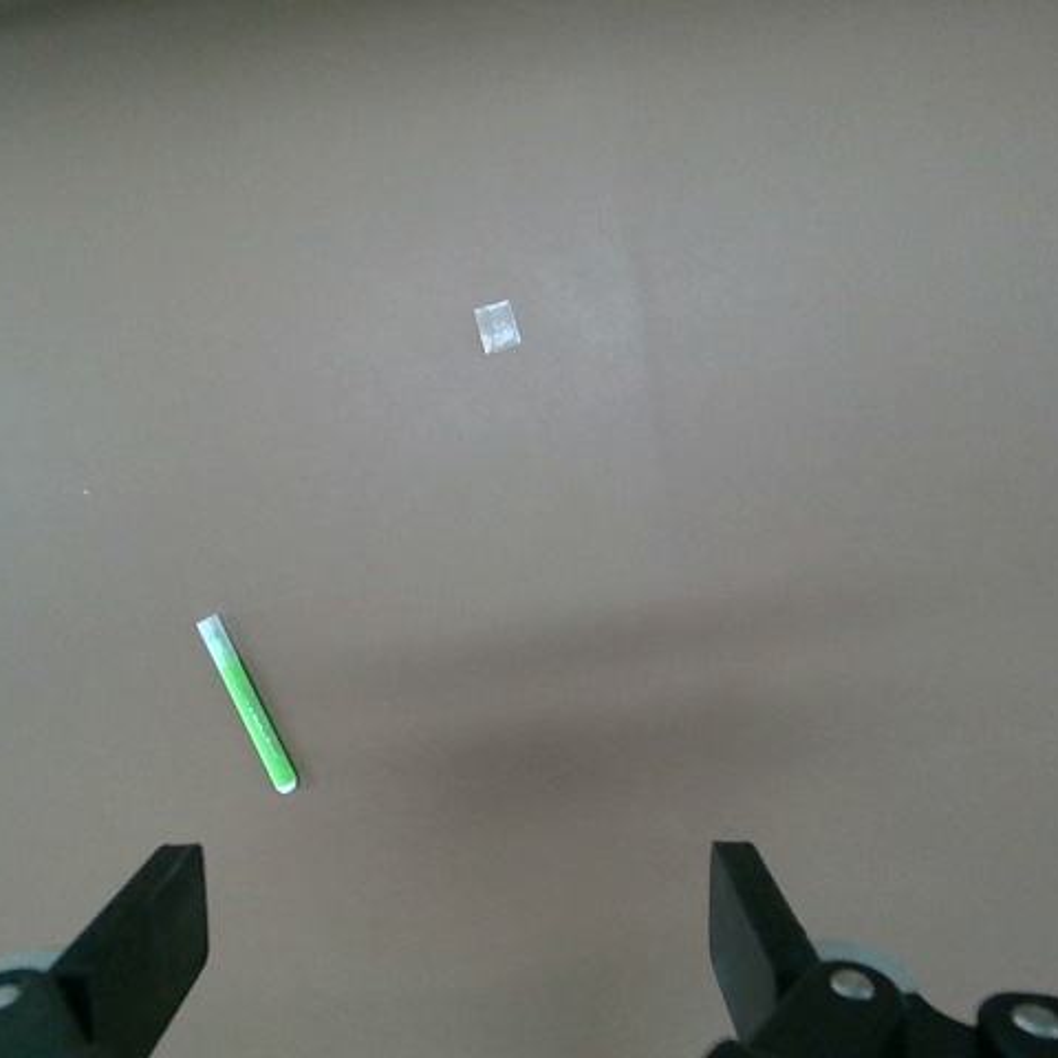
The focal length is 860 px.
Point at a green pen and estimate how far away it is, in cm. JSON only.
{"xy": [230, 666], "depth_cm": 58.3}
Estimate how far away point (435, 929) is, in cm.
59.9
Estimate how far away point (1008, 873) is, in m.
0.562
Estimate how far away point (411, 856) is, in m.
0.594
